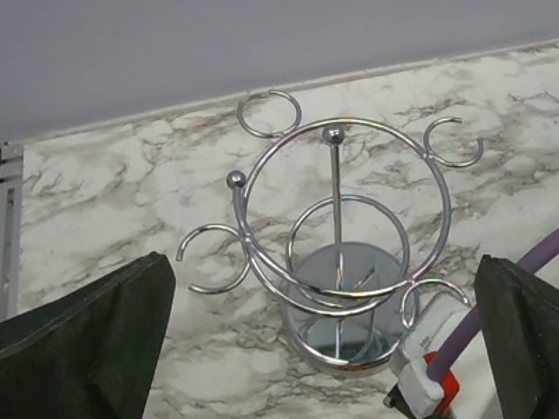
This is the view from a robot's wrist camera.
<question>What is the distance between the spot at (x=231, y=26) and the spot at (x=169, y=192), measured point to point? Use centimetres. Number only.</question>
<answer>21.6</answer>
<question>How long would a straight line from the spot at (x=112, y=250) to the spot at (x=483, y=169) be? Use centimetres. Number only.</question>
<answer>45.6</answer>
<question>What's the z-distance of the spot at (x=169, y=192) from the camera? Use centimetres. Number only.</question>
<answer>68.1</answer>
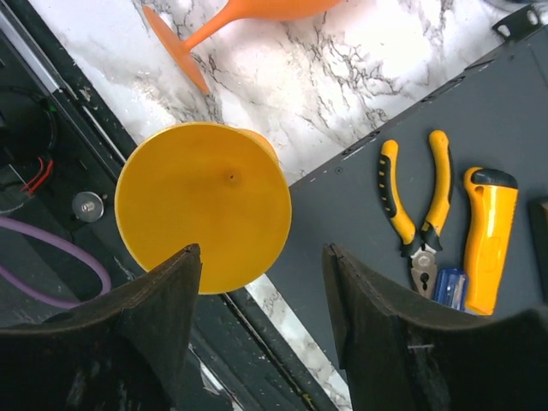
<question>What is the distance between the spot at (x=65, y=79) and the spot at (x=528, y=259), measured point to point? Use centimetres. Number only.</question>
<answer>44.3</answer>
<question>How long would a straight line from the spot at (x=126, y=26) to the spot at (x=104, y=374) be? Use centimetres. Number only.</question>
<answer>31.3</answer>
<question>What's the z-distance of the spot at (x=312, y=76) from the camera? Use centimetres. Number only.</question>
<answer>29.9</answer>
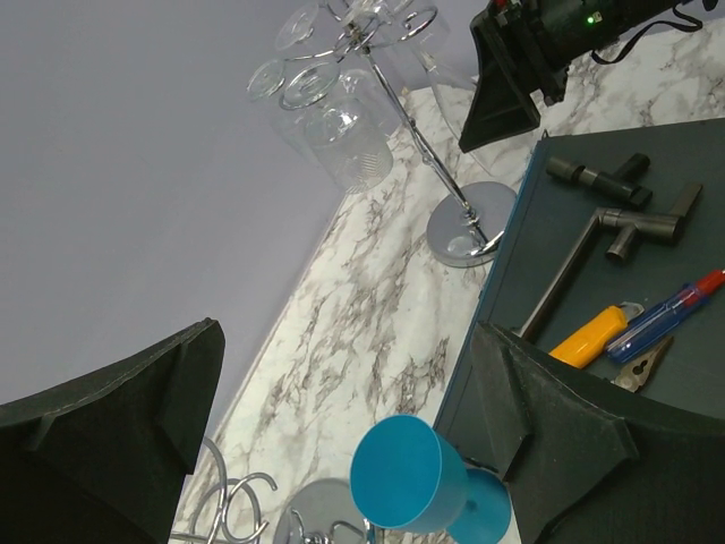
<question>What is the distance between the spot at (x=134, y=86) and the spot at (x=637, y=226), measured point to point? Use centimetres. Number only.</question>
<answer>64.3</answer>
<question>How long would a straight line from the spot at (x=20, y=73) to the spot at (x=437, y=390) be? Use centimetres. Number only.</question>
<answer>61.3</answer>
<question>What's the z-distance of the spot at (x=326, y=100) from the camera? Use centimetres. Number only.</question>
<answer>39.5</answer>
